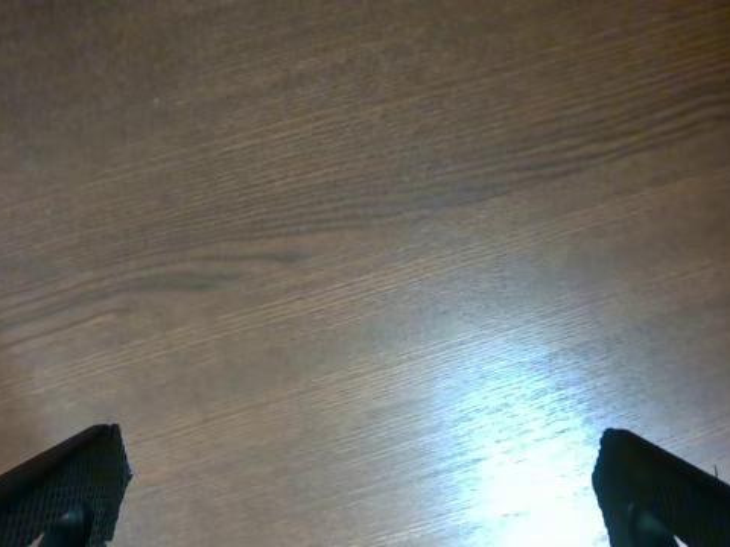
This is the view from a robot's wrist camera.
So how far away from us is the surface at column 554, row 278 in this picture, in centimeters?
Estimated at 28.8 centimeters.
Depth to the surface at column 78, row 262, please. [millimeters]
Depth: 254 millimeters.
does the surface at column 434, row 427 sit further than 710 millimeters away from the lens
no
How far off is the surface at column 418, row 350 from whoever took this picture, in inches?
11.2 inches, roughly.
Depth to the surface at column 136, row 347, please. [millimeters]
264 millimeters or so.
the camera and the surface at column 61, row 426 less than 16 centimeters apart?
no
